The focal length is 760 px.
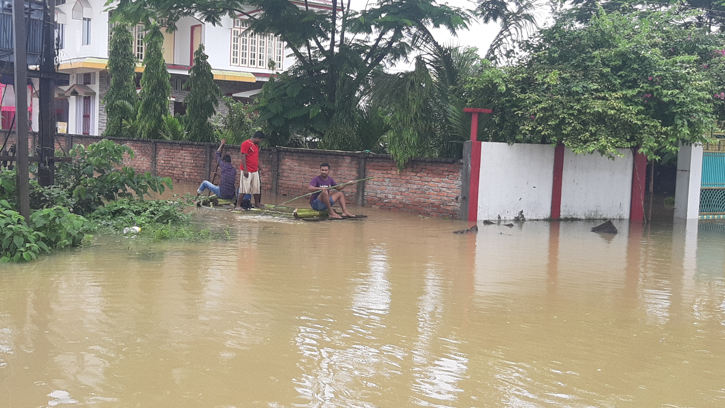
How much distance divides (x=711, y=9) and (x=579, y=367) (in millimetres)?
19357

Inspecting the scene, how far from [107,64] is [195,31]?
4.78m

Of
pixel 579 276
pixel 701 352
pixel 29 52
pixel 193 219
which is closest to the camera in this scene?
pixel 701 352

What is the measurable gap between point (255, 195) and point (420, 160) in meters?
3.61

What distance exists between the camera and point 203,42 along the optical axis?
31532mm

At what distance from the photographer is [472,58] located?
678 inches

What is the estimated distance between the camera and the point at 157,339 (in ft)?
19.7

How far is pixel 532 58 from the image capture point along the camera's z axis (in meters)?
16.3

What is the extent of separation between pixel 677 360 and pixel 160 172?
818 inches

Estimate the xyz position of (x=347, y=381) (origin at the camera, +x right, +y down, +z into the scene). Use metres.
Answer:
(-0.11, 1.21, 5.24)

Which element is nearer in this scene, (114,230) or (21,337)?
(21,337)

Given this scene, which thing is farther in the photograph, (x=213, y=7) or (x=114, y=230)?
(x=213, y=7)

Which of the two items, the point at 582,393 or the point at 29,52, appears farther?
the point at 29,52

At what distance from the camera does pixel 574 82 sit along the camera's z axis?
15260 millimetres

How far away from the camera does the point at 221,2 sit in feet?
60.8

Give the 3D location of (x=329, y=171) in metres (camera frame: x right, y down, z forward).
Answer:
(-0.74, -0.71, 16.61)

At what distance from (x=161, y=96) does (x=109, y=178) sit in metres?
13.7

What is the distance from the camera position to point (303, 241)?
11947mm

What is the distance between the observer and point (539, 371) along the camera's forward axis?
5.64 m

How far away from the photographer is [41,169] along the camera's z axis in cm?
1221

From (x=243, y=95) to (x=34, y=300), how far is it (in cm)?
2306

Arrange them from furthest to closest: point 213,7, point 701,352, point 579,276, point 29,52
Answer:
point 213,7 → point 29,52 → point 579,276 → point 701,352

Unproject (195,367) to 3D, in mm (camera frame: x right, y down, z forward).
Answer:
(-1181, 1153, 5353)
